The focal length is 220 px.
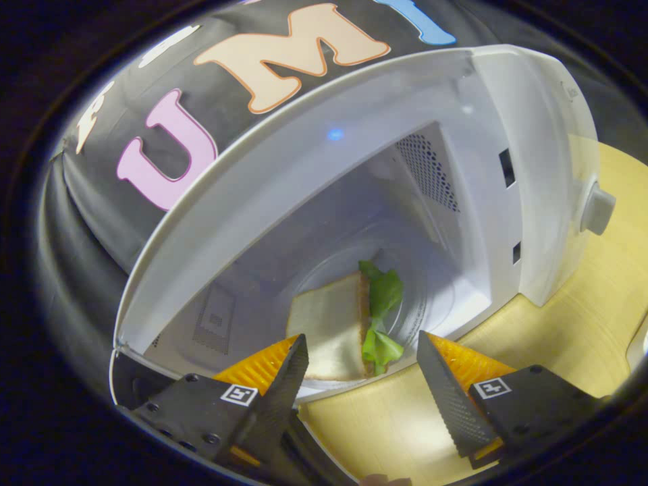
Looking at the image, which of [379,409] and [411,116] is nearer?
[411,116]

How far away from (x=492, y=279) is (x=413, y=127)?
0.138m

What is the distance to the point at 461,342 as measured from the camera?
6.71 inches

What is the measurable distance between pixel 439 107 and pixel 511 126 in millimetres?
41

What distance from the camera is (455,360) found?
3.30 inches

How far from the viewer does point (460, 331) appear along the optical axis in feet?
0.507

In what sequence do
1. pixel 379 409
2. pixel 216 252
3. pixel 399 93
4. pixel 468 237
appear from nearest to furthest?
pixel 399 93
pixel 216 252
pixel 468 237
pixel 379 409

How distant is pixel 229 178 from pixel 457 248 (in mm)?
163

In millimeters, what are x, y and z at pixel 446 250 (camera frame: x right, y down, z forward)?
(112, 8, 176)

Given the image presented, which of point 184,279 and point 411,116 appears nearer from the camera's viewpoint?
point 411,116

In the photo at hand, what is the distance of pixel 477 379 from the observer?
0.198 feet

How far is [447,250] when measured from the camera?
0.171 metres

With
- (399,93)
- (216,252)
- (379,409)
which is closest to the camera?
(399,93)

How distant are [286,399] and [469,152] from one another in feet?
0.527

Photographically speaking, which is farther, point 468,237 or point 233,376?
point 468,237

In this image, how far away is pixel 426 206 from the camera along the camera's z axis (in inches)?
6.16

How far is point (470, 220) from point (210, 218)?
12.7cm

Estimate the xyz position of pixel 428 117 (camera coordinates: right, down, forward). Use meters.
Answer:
(0.036, -0.053, 0.060)

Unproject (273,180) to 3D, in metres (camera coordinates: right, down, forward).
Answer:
(-0.017, -0.023, 0.067)

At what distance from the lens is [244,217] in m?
0.072

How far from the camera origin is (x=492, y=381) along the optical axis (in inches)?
1.98

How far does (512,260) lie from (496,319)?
9.6 cm

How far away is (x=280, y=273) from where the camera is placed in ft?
1.128
